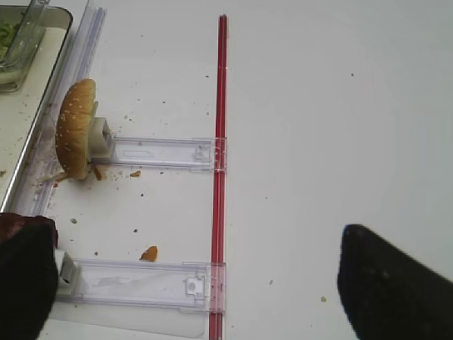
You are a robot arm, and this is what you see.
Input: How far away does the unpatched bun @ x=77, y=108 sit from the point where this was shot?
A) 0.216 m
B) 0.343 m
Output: B)
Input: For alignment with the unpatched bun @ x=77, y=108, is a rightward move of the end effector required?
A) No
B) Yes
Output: A)
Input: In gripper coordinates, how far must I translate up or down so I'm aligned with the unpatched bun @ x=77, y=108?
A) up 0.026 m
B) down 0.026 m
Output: B)
